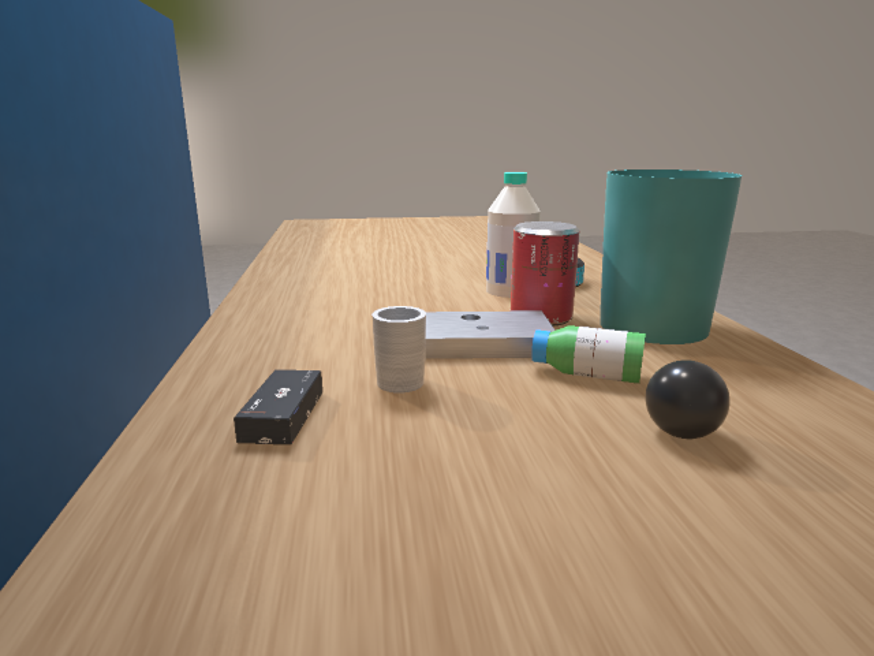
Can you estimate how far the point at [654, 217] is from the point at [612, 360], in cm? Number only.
16.6
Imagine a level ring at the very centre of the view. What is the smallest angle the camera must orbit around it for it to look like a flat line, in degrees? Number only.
19
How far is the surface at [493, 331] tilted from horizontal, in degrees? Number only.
1
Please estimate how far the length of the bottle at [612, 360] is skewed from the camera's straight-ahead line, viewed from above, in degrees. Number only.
70
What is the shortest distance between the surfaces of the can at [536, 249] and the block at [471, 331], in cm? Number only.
0.5
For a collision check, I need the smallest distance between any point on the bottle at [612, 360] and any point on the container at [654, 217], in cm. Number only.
8.6
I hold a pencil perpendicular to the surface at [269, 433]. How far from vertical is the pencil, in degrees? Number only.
90
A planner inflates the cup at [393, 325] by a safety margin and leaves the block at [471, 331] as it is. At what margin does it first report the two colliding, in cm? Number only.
3.5
